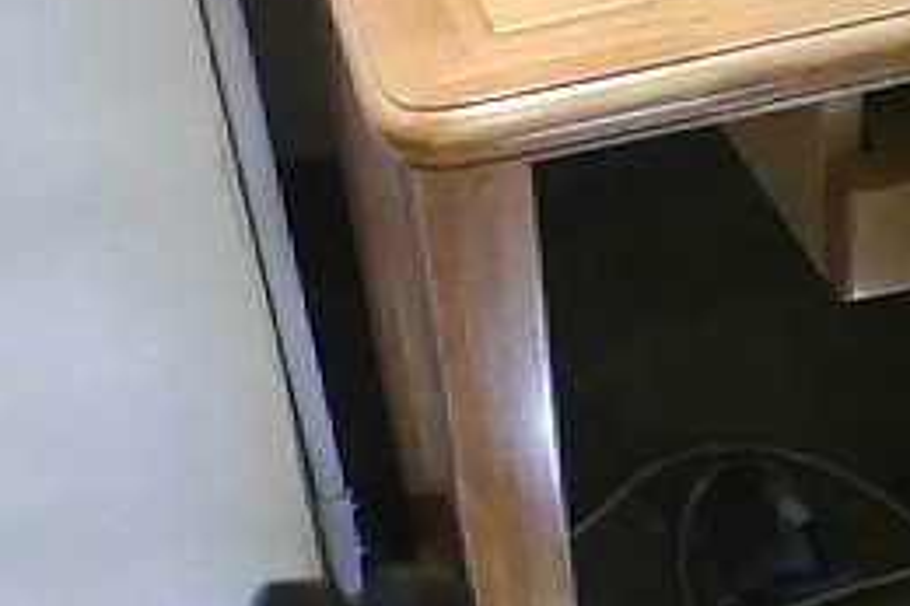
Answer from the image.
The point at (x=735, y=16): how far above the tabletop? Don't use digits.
zero inches
